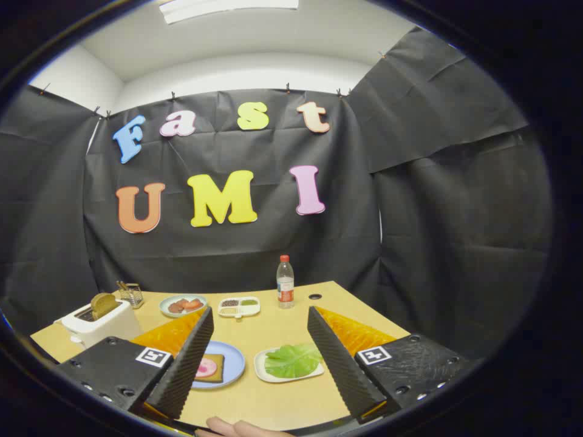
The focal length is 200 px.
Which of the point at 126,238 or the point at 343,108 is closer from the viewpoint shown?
the point at 126,238

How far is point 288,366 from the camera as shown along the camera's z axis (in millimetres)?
314

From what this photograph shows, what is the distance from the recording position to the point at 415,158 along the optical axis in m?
0.78

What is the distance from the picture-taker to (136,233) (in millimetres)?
834

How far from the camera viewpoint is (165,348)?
6.3cm

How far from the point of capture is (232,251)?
97.7 centimetres

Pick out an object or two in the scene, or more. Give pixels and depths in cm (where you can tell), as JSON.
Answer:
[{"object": "divided white dish", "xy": [238, 308], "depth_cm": 64.0}, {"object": "tabletop", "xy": [261, 394]}, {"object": "white toaster", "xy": [99, 325]}, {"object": "small wire rack", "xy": [131, 294]}, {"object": "leafy greens", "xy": [292, 361], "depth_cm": 33.2}, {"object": "upright bottle", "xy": [285, 281], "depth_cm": 65.5}]

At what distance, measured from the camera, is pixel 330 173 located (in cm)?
108.9

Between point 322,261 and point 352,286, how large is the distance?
27.1 cm

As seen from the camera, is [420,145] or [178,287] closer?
[420,145]

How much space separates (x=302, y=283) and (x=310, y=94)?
55.85 inches

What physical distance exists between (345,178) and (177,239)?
40.32 inches

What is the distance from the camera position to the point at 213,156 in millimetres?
974

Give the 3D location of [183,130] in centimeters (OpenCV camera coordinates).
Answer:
(-62.1, -61.5, 92.7)

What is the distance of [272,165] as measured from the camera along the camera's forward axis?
1.05 m

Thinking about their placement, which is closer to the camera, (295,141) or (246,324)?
(246,324)

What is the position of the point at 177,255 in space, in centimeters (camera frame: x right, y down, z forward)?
(-60.4, 22.5, 89.8)

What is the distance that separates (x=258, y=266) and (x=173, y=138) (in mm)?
993
